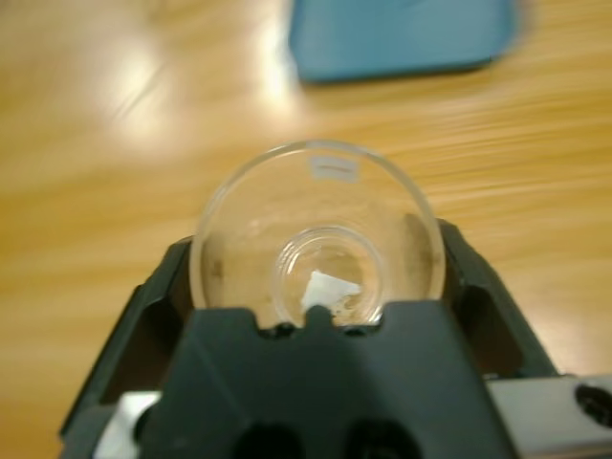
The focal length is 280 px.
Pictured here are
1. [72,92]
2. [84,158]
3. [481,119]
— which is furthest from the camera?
[72,92]

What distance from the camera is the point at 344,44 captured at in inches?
8.56

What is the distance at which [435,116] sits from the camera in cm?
19.3

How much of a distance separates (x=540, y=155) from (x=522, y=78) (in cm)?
5.7

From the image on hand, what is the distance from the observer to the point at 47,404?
0.205 m

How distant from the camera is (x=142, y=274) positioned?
211mm

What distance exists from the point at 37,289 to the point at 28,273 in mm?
20

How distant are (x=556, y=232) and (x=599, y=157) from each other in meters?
0.057

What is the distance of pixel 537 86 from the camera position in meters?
0.184

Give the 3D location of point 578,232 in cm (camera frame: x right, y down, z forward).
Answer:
(15.2, -0.9, 16.0)

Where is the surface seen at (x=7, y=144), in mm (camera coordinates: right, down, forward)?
(-312, -105, 278)

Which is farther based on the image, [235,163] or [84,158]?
[84,158]

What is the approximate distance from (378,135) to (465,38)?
9.3cm

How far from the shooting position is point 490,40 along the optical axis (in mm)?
193

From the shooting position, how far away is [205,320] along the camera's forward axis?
0.186ft

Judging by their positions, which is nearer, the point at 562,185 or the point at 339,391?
the point at 339,391

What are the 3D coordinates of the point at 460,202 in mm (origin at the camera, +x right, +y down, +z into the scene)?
(93, -29, 177)

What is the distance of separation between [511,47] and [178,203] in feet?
0.853

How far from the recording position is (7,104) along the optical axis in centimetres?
29.4

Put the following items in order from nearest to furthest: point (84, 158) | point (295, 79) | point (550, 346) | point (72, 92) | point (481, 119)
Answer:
point (550, 346)
point (481, 119)
point (295, 79)
point (84, 158)
point (72, 92)

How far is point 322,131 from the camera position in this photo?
207 millimetres

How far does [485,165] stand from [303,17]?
18.8cm

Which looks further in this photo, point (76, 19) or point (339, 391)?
point (76, 19)
